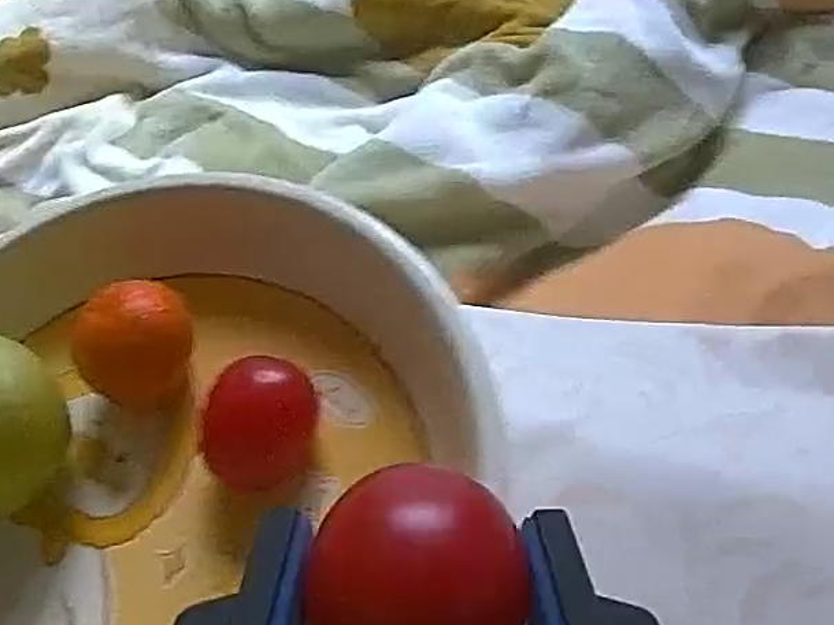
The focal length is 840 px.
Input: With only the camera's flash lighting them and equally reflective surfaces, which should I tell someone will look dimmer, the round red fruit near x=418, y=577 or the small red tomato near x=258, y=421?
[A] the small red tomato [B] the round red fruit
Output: [A] the small red tomato
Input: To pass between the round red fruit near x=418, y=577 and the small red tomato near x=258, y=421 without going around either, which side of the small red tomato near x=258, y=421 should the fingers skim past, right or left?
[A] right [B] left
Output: [A] right
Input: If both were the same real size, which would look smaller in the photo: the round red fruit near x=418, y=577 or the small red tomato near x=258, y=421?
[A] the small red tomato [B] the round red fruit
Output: [A] the small red tomato
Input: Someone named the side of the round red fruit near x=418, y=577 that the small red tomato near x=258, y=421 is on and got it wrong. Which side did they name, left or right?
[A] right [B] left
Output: [A] right
